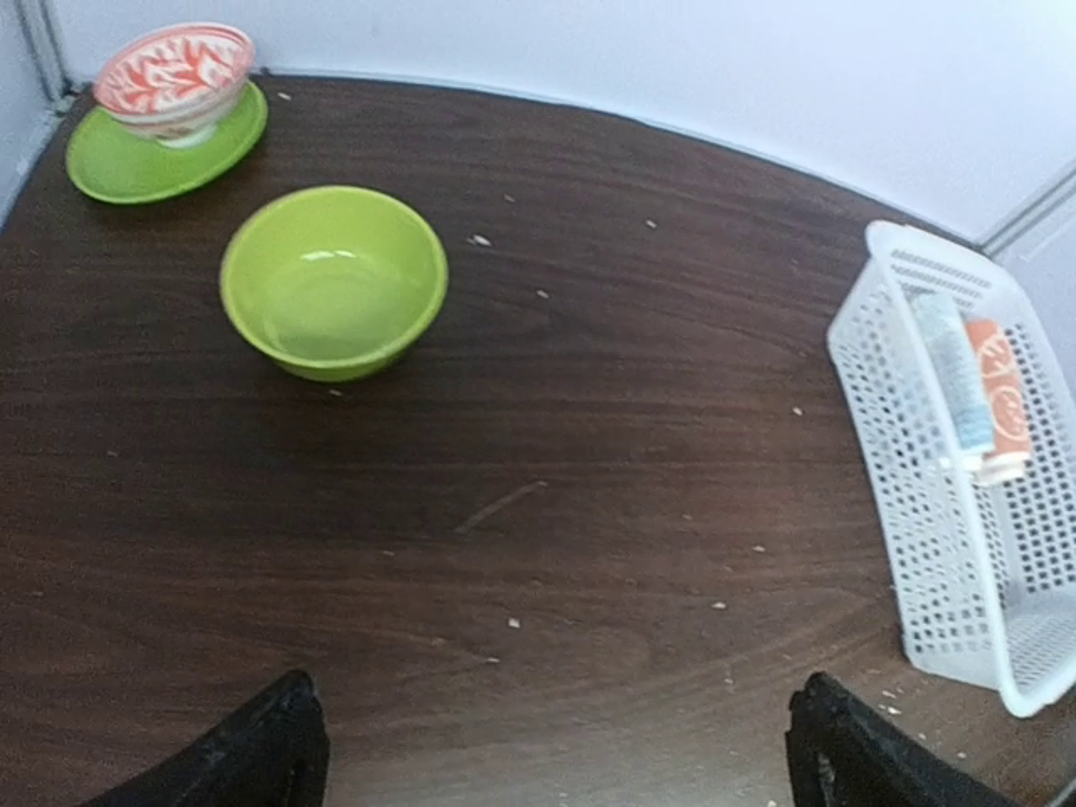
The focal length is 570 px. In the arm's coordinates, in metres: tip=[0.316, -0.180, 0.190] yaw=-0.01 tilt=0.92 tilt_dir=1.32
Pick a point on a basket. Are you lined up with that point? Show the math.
Basket: pixel (981, 555)
Where the gripper would land if lowered vertically: (444, 688)
Gap right in the image ≈ 0.283 m
Gap up in the image ≈ 0.052 m
Image right, in the arm's axes = (cos(yaw), sin(yaw)) = (cos(-0.01), sin(-0.01)) = (1.000, -0.010)
Image up, in the arm's axes = (-sin(yaw), cos(yaw)) = (0.010, 1.000)
Move = gap right * image right + gap up * image up = 0.283 * (1.000, -0.010) + 0.052 * (0.010, 1.000) = (0.284, 0.049) m
Target = tip + move = (0.316, -0.180) + (0.284, 0.049) = (0.600, -0.131) m
Length of the move = sqrt(0.284^2 + 0.049^2) = 0.288 m
Lined up (within 0.02 m)? 0.288 >= 0.02, so no
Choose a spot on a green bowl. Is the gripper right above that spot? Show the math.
Green bowl: pixel (333, 273)
Where the gripper would land if lowered vertically: (444, 688)
Gap right in the image ≈ -0.085 m
Gap up in the image ≈ 0.214 m
Image right, in the arm's axes = (cos(yaw), sin(yaw)) = (cos(-0.01), sin(-0.01)) = (1.000, -0.010)
Image up, in the arm's axes = (-sin(yaw), cos(yaw)) = (0.010, 1.000)
Move = gap right * image right + gap up * image up = -0.085 * (1.000, -0.010) + 0.214 * (0.010, 1.000) = (-0.083, 0.215) m
Target = tip + move = (0.316, -0.180) + (-0.083, 0.215) = (0.233, 0.035) m
Length of the move = sqrt((-0.083)^2 + 0.215^2) = 0.230 m
Lined up (within 0.02 m)? 0.230 >= 0.02, so no
